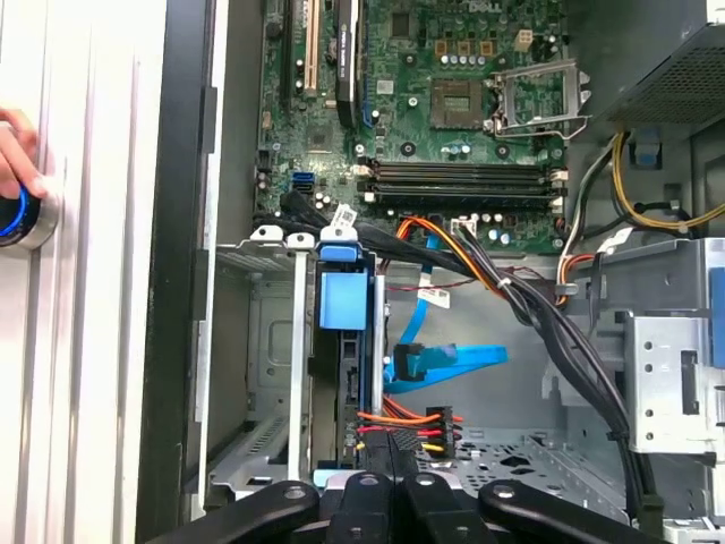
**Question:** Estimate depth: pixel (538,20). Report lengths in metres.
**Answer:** Around 0.364 m.

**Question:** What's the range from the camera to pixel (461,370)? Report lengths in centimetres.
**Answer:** The depth is 24.7 cm.

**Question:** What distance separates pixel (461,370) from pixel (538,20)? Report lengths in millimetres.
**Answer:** It's about 299 mm.

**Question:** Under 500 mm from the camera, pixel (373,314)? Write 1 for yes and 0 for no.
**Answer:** 1

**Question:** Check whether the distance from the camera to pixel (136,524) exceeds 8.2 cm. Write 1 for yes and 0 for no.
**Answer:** 1

